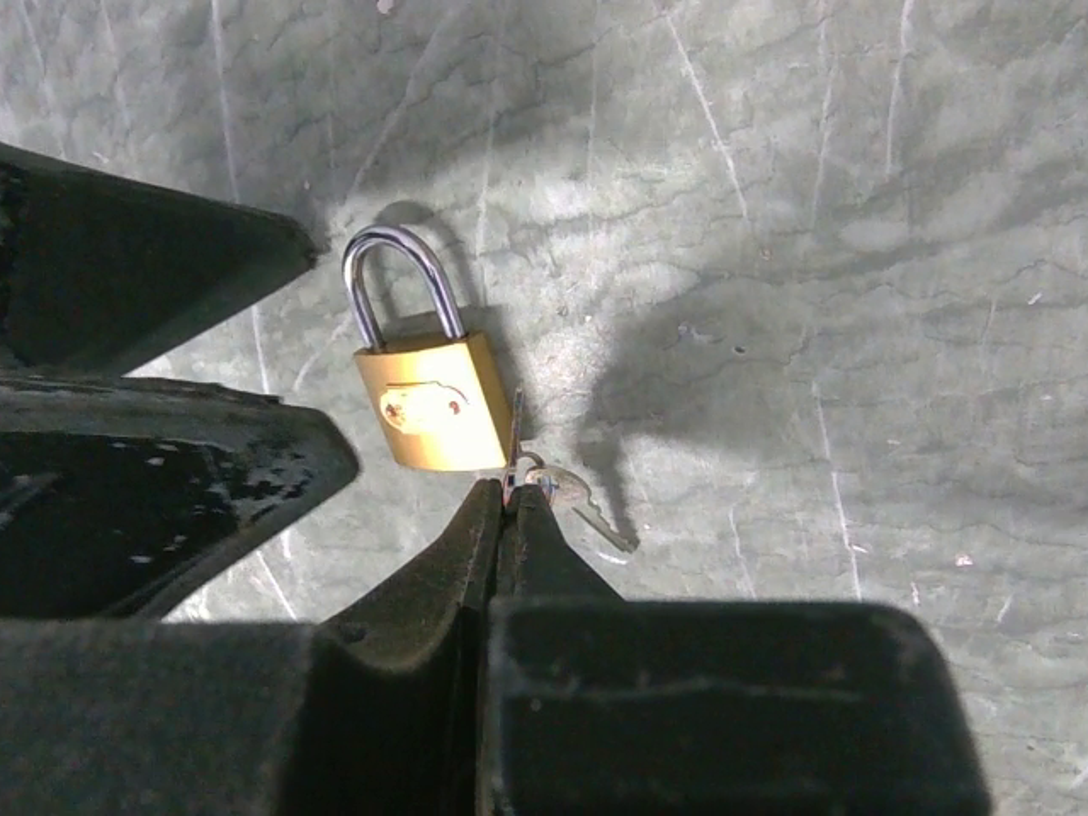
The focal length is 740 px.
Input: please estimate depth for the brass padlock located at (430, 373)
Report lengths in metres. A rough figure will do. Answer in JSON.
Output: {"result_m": 0.17}
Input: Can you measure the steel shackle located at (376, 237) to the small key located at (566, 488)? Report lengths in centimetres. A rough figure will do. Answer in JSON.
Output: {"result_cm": 7}
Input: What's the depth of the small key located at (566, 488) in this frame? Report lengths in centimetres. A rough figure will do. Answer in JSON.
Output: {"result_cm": 17}
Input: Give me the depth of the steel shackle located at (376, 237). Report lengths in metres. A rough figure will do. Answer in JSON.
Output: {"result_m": 0.17}
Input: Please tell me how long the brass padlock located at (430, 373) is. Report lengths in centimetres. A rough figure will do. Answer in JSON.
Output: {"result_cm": 6}
